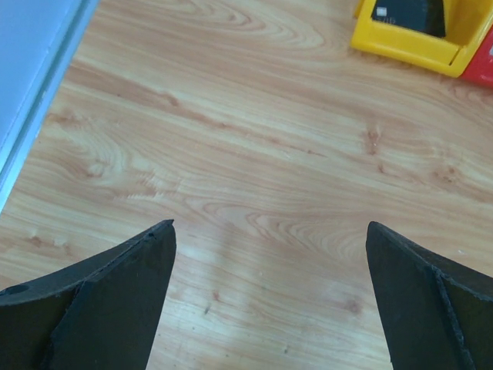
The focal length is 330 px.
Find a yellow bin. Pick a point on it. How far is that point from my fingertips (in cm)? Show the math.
Where the fingertips would meet: pixel (270, 227), depth ≈ 14.9 cm
Yellow bin: pixel (441, 54), depth ≈ 32.9 cm
Forward = object depth − fingertip depth = 32.9 − 14.9 = 18.0 cm
Right of the fingertips ≈ 16.9 cm
Down from the fingertips ≈ -15.1 cm
Distance = √(forward² + right² + down²) = √(18.0² + 16.9² + (-15.1)²) = 28.9 cm
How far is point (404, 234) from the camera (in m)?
0.336
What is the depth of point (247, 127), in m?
0.342
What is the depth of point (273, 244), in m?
0.325
